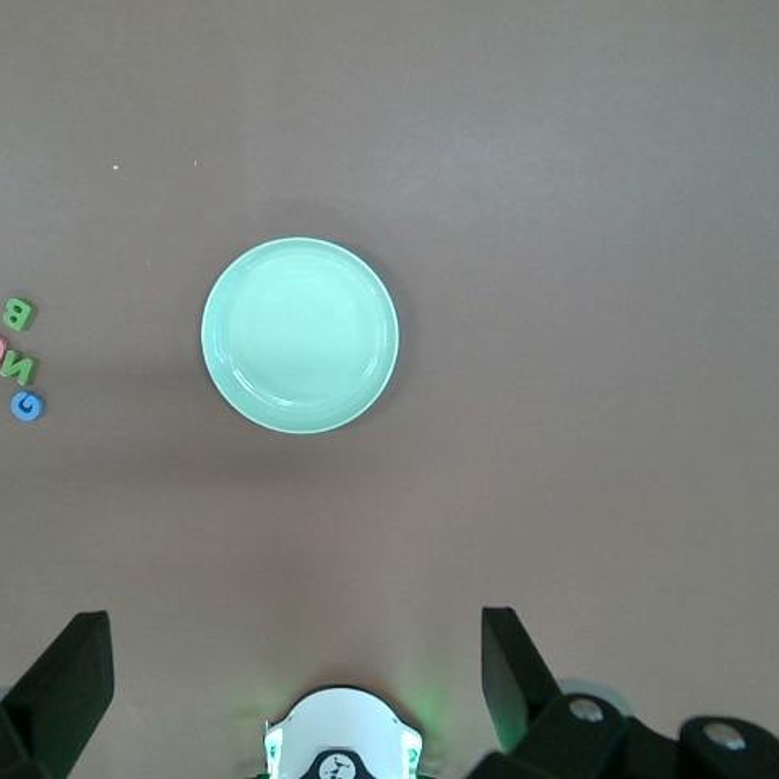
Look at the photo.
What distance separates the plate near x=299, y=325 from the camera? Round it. 65 centimetres
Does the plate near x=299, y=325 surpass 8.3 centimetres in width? Yes
